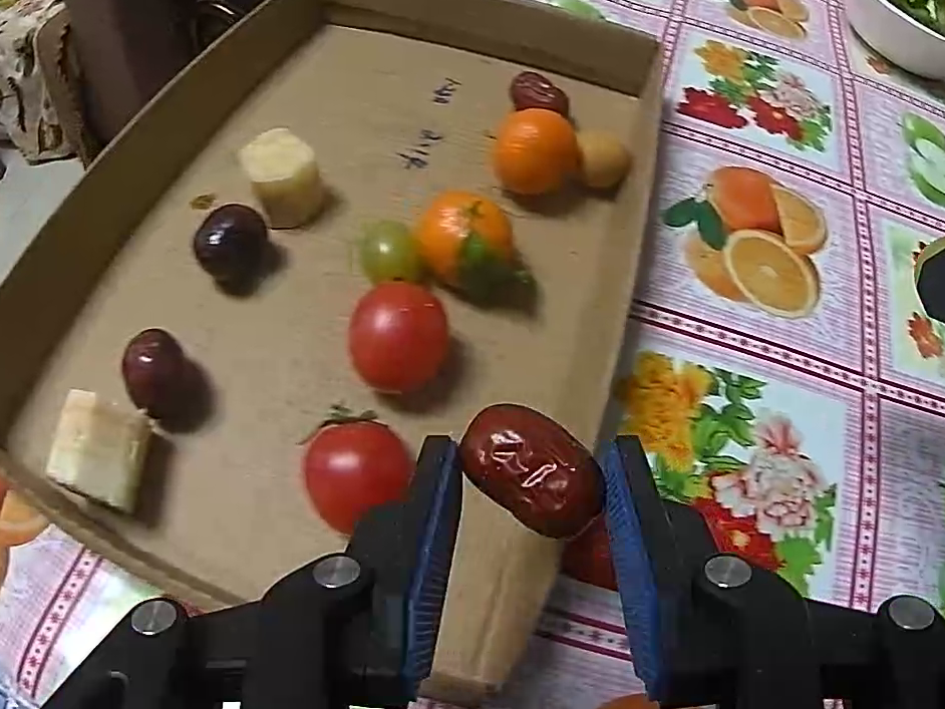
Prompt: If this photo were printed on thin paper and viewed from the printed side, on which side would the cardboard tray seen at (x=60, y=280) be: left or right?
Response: Left

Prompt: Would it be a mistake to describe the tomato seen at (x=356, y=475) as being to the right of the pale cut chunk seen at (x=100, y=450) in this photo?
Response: No

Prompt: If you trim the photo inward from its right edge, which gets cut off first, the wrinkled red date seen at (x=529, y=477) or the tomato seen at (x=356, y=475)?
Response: The wrinkled red date

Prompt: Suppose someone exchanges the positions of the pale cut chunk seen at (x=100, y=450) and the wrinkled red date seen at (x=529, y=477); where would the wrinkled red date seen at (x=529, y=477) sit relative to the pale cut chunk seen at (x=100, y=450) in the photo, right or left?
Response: Left

